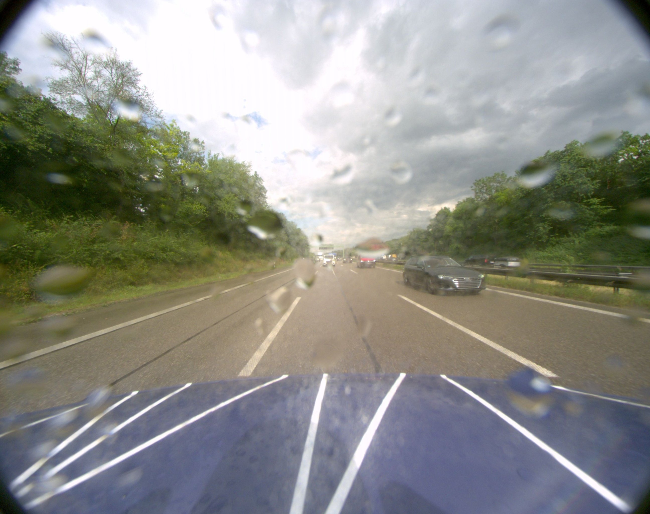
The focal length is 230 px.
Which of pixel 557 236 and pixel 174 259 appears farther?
pixel 557 236

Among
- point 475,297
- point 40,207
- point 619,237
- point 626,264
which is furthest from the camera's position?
point 619,237

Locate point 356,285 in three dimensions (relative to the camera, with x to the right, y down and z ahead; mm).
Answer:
(1720, 1457, 12809)

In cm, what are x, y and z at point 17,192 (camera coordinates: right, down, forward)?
(-1655, -360, 1223)

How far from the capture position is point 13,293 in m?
8.24

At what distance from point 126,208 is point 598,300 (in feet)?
88.4

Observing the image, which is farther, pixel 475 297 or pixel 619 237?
pixel 619 237

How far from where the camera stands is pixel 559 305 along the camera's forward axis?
7078 mm

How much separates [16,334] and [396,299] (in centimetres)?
1066

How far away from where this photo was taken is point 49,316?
756cm

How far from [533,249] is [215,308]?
163 ft

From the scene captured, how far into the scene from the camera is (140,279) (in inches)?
540

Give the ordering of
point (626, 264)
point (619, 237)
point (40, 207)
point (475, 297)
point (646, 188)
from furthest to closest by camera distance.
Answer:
point (646, 188)
point (619, 237)
point (626, 264)
point (40, 207)
point (475, 297)

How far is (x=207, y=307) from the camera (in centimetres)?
813

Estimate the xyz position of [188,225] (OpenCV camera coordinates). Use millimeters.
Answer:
(-13759, -3438, 22862)

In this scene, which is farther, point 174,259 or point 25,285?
point 174,259

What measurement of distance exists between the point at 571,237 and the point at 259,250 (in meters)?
51.4

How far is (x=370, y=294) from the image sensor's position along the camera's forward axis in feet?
31.5

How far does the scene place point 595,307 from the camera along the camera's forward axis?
627cm

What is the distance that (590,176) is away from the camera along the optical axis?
33.6m

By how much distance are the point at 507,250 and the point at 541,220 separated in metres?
9.13

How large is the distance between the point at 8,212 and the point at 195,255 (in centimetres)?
985

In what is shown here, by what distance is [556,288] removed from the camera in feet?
26.9
